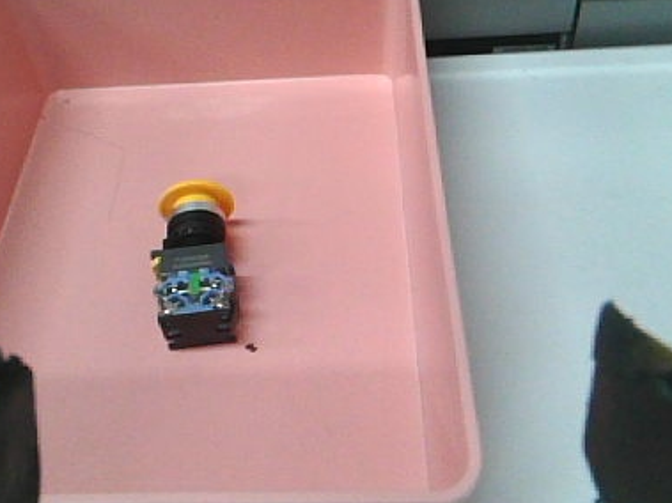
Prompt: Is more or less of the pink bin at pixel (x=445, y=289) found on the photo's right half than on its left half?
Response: More.

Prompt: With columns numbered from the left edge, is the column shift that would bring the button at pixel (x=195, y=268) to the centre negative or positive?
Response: Positive.

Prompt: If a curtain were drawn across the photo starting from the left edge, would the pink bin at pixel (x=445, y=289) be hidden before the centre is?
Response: No.

